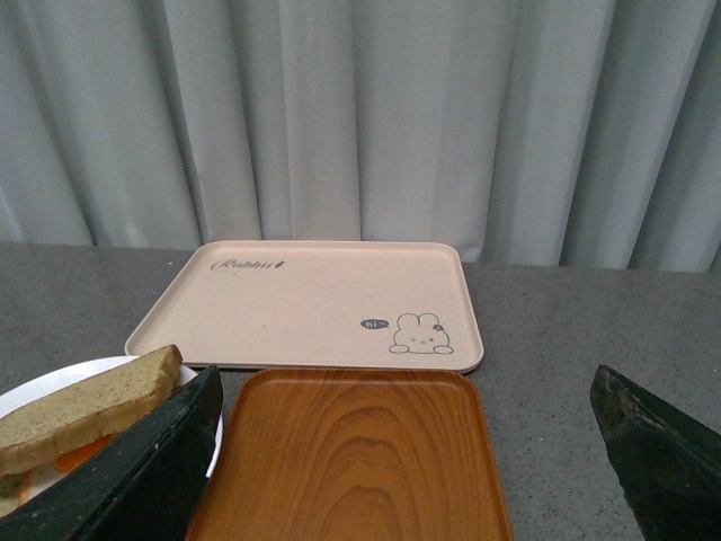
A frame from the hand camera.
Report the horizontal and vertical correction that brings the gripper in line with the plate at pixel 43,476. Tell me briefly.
I'd say 25.8 centimetres left and 24.2 centimetres down.

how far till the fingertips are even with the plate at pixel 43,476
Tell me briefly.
About 14.7 centimetres.

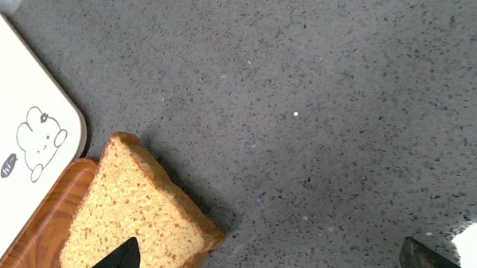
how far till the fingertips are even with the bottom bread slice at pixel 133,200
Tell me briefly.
About 10.9 centimetres.

